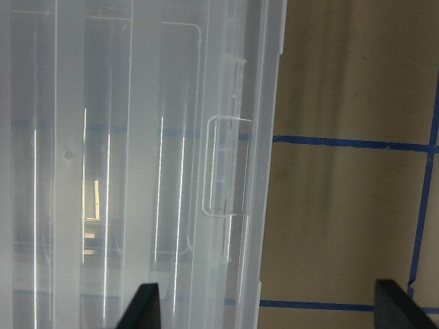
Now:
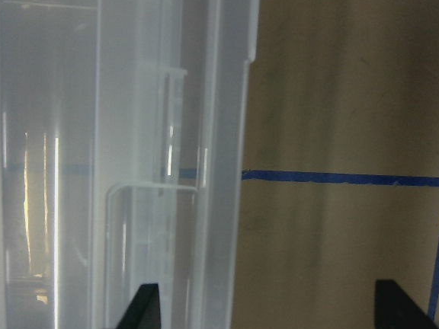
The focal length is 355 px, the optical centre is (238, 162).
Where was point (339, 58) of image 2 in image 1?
[345, 55]
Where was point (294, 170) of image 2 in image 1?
[311, 136]
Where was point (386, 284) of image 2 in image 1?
on the gripper
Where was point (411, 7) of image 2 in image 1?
[398, 19]
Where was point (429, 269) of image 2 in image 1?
[414, 215]
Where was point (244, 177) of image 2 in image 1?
[274, 140]
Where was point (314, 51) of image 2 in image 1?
[327, 50]
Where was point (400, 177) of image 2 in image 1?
[391, 143]
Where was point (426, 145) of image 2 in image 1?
[411, 120]
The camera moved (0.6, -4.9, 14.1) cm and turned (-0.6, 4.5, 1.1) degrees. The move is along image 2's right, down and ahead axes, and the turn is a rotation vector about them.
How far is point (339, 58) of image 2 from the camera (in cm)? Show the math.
Same point in image 1: (345, 55)
Lens distortion: small
With the camera's turn undone = (345, 55) rotated by (0.6, -4.5, -1.1) degrees = (313, 51)
Parallax in x = 313 - 339 = -26 px
Pixels from centre = 313 - 238 = 75 px
Depth = (focal length × move right - pixels from centre × move ahead) / parallax = (355 × 0.6 - 75 × 14.1) / (-26) = (213 - 1057.5) / (-26) = -844.5 / (-26) = 32.5 cm
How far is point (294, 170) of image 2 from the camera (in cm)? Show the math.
Same point in image 1: (311, 136)
Lens distortion: small
With the camera's turn undone = (311, 136) rotated by (0.6, -4.5, -1.1) degrees = (282, 132)
Parallax in y = 132 - 170 = -38 px
Pixels from centre = 132 - 162 = -30 px
Depth = (focal length × move down - pixels from centre × move ahead) / parallax = (355 × (-4.9) - (-30) × 14.1) / (-38) = (-1739.5 - (-423)) / (-38) = -1316.5 / (-38) = 34.6 cm
